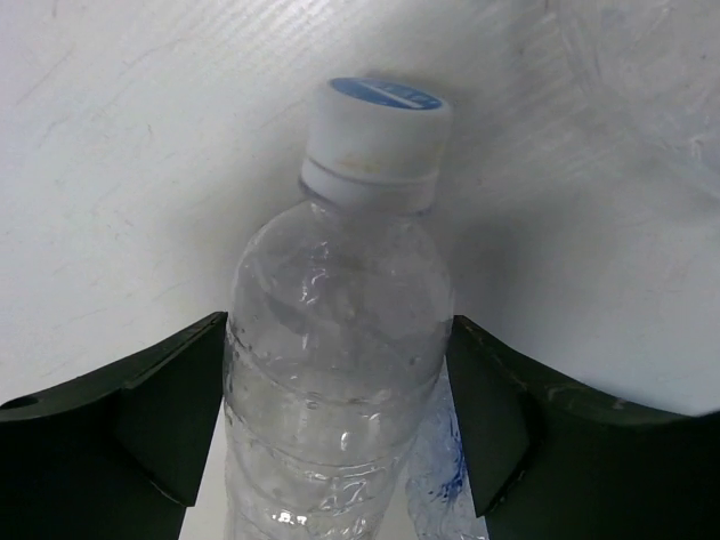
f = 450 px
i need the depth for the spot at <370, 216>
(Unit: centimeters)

~13.6cm

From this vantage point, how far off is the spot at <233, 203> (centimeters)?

~14.8cm

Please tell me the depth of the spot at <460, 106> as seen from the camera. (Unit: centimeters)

~12.6cm

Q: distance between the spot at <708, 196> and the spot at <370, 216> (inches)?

~3.9in

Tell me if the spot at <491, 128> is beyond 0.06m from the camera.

yes

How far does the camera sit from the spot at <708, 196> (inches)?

~5.2in

